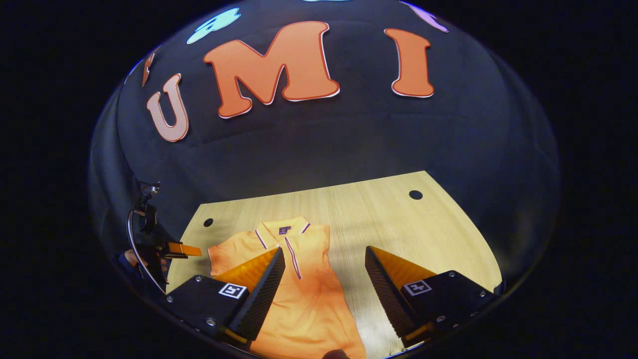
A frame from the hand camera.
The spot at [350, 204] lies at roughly 53.1 cm from the camera.
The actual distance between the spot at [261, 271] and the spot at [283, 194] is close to 54.7 cm.
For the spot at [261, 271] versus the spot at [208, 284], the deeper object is the spot at [261, 271].
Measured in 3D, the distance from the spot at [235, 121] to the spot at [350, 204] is 47.5 cm.
